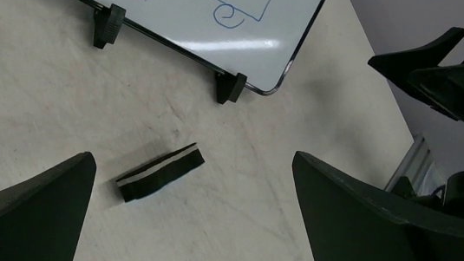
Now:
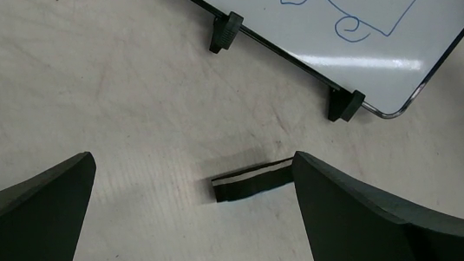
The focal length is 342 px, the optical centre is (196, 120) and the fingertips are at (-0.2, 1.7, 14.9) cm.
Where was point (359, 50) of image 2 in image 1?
[236, 35]
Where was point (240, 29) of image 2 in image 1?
[124, 21]
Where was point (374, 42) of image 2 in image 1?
[248, 27]
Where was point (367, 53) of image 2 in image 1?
[243, 37]
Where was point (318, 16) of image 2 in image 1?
[197, 4]
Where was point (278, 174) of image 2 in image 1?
[181, 162]
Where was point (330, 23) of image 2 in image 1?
[209, 11]
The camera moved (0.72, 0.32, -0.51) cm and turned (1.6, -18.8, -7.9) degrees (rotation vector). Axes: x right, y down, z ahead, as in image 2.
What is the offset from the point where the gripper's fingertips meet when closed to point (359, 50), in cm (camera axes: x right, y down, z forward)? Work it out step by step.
Same point in image 1: (236, 35)
Lens distortion: small, but the shift is too small to rely on once the turn is undone
Depth by eye ≈ 32.0 cm
Right of the camera ≈ 15.4 cm
Down from the camera ≈ -6.6 cm
From the fingertips = (right, down, depth) - fingertips = (15.4, -6.6, 32.0) - (-0.2, 1.7, 14.9) = (15.6, -8.3, 17.1) cm
Between the fingers? no
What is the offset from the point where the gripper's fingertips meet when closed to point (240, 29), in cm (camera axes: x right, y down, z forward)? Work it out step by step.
Same point in image 1: (124, 21)
Lens distortion: small, but the shift is too small to rely on once the turn is undone
Depth by eye ≈ 30.1 cm
Right of the camera = (x - centre x) × depth / focal length = (240 - 196) × 30.1 / 342 = 3.9 cm
Down from the camera = (y - centre y) × depth / focal length = (29 - 120) × 30.1 / 342 = -8.0 cm
From the fingertips = (right, down, depth) - fingertips = (3.9, -8.0, 30.1) - (-0.2, 1.7, 14.9) = (4.1, -9.7, 15.2) cm
Between the fingers? no
